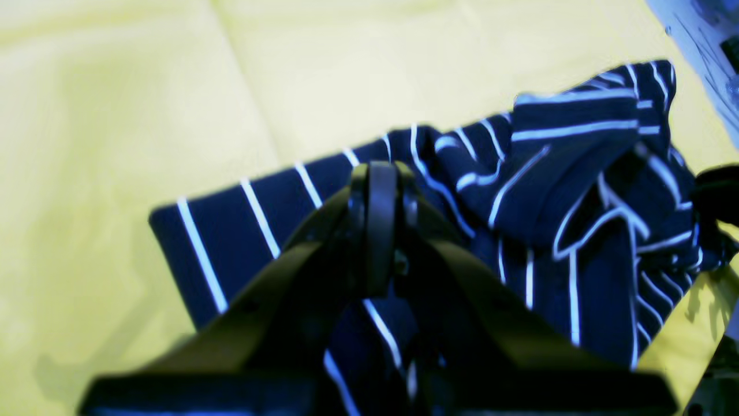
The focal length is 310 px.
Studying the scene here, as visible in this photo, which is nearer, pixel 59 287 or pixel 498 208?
pixel 59 287

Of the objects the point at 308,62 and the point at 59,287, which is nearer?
the point at 59,287

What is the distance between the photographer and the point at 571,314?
7.76 inches

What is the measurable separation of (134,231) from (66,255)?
0.024m

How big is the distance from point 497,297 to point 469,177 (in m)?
0.146

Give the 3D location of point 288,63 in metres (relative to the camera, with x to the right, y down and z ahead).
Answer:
(-0.054, -0.092, 0.195)

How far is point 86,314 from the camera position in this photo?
12.0cm

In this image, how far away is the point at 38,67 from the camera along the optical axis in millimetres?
140

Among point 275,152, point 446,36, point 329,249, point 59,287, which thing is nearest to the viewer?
point 329,249

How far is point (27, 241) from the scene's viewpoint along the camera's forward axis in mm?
120

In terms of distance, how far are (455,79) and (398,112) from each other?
7.2 cm

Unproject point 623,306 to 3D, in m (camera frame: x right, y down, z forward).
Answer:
(0.164, 0.063, 0.206)

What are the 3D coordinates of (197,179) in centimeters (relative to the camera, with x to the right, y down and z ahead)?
(-8.6, -1.5, 15.1)

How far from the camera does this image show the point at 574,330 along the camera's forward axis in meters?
0.194

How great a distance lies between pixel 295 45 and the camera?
20.2cm

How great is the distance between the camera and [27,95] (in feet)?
0.443

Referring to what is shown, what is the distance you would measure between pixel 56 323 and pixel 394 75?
225mm

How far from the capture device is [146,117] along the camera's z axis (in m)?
0.152

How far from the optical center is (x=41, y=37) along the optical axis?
145 millimetres

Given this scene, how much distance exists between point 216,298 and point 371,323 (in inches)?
2.84

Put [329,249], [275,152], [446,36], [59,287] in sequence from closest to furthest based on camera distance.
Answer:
[329,249] → [59,287] → [275,152] → [446,36]

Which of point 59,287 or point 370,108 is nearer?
point 59,287

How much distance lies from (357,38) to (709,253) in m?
0.359
